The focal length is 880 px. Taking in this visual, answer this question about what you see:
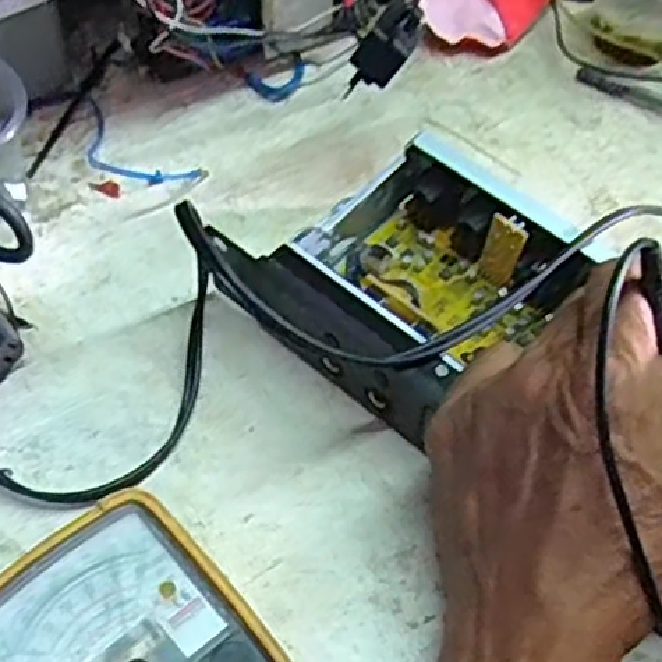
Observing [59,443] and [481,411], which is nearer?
[481,411]

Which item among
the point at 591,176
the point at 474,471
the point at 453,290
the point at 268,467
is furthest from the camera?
the point at 591,176

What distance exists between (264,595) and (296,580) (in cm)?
1.5

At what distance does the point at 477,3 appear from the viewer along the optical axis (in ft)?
1.731

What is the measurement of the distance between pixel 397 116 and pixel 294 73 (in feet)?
0.204

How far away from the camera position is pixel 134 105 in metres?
0.502

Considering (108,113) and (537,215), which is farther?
(108,113)

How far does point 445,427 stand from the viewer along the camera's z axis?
0.320 metres

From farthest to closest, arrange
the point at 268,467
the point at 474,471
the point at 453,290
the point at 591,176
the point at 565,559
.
the point at 591,176 → the point at 453,290 → the point at 268,467 → the point at 474,471 → the point at 565,559

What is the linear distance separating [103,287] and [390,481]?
170mm

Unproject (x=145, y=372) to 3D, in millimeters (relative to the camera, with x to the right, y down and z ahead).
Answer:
(-86, 21, 404)

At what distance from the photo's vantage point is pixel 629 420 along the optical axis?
27.5 centimetres

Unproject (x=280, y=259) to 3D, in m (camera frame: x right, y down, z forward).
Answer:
(-0.022, -0.028, 0.385)

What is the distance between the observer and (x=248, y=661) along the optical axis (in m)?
0.289

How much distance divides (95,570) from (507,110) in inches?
13.04

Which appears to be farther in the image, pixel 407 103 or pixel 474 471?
pixel 407 103

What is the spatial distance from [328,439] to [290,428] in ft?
0.057

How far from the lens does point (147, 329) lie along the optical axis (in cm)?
41.8

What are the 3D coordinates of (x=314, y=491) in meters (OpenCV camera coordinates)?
(-0.008, 0.070, 0.372)

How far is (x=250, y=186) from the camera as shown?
18.19 inches

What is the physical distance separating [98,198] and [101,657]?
0.251m

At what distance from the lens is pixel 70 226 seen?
0.450m

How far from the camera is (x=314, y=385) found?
15.83 inches
